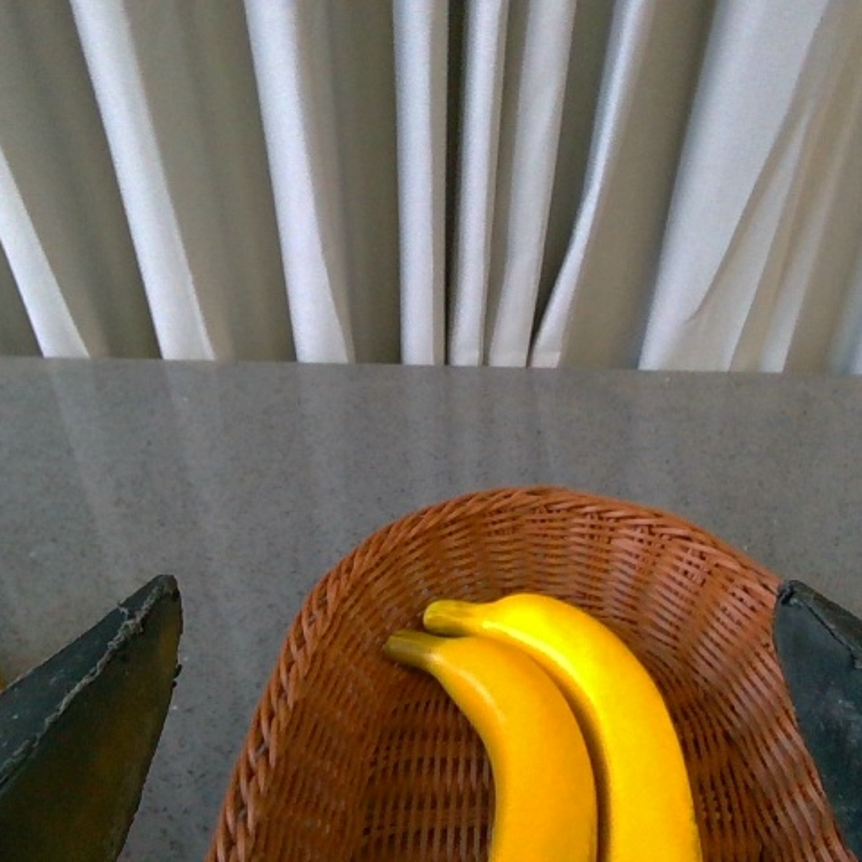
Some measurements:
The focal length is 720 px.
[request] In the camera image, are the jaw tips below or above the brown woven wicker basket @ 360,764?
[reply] In the camera image, the jaw tips are above the brown woven wicker basket @ 360,764.
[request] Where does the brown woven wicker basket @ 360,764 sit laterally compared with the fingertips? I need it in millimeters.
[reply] Probably 34 mm to the left.
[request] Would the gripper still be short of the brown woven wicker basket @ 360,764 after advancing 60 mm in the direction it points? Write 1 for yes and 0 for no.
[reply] 1
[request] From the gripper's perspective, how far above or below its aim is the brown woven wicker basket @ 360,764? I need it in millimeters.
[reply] Nudge it 207 mm down.
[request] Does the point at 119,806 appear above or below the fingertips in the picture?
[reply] In the picture, the point at 119,806 is below the fingertips.
